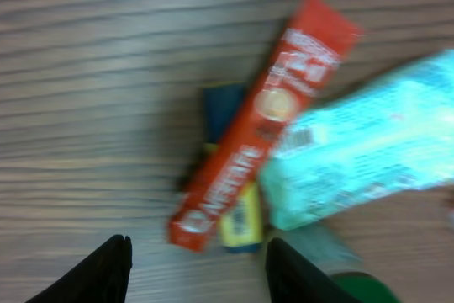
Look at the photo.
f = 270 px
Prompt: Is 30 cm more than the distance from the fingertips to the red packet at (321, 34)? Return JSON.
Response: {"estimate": true}

